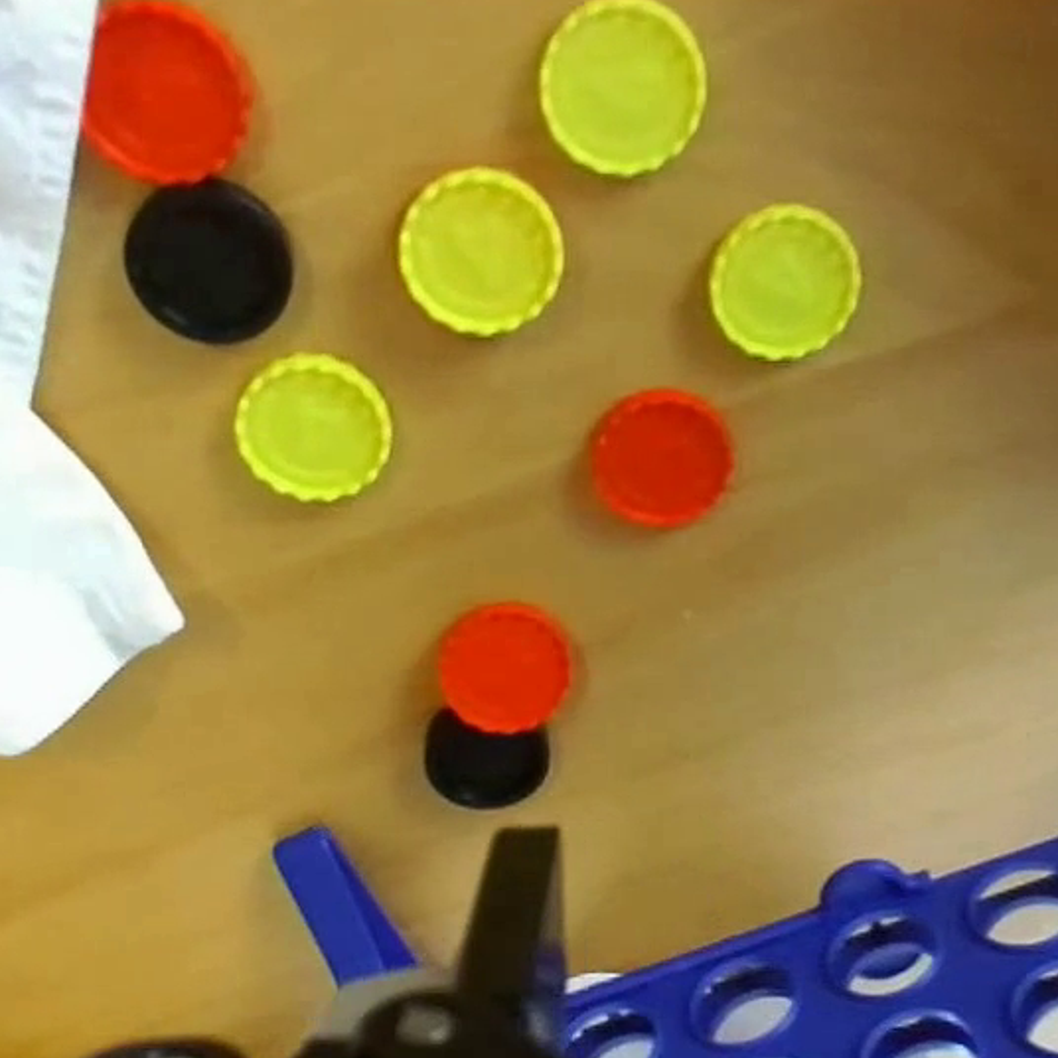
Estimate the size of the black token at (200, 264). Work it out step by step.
Physical size ≈ 3.2 cm
Edges: (128, 278), (290, 248)
Size in the image = √((290 − 128)² + (278 − 248)²) = 165 px
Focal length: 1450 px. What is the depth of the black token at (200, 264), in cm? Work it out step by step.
Depth = focal length × physical size / size in the image = 1450 × 3.2 / 165 = 28.1 cm
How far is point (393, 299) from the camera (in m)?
0.300
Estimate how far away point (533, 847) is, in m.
0.150
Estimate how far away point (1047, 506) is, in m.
0.353
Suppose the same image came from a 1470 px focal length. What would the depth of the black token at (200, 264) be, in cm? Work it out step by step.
Depth = focal length × physical size / size in the image = 1470 × 3.2 / 165 = 28.5 cm
